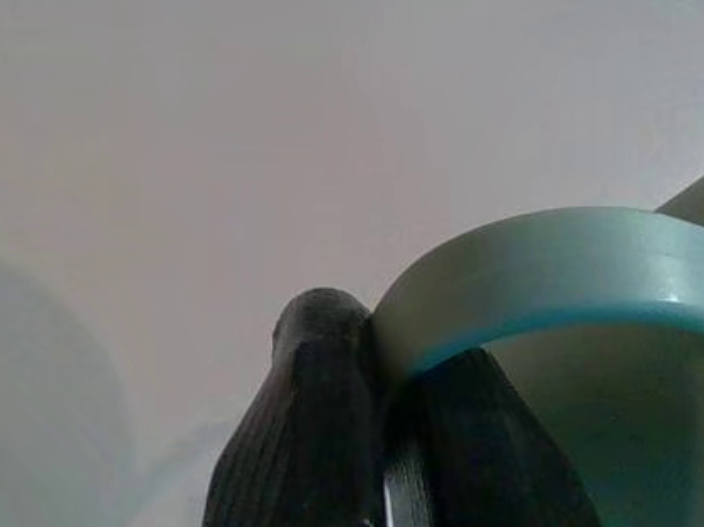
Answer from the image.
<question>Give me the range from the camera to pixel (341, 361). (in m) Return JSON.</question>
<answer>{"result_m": 0.073}</answer>
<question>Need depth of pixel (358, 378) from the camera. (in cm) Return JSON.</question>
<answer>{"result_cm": 7.2}</answer>
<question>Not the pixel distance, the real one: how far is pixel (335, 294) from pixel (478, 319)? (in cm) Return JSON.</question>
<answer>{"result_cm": 2.7}</answer>
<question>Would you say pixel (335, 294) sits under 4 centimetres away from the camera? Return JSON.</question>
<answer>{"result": false}</answer>
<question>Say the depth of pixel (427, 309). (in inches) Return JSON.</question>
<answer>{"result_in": 2.9}</answer>
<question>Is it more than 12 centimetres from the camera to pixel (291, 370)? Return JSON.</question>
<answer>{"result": false}</answer>
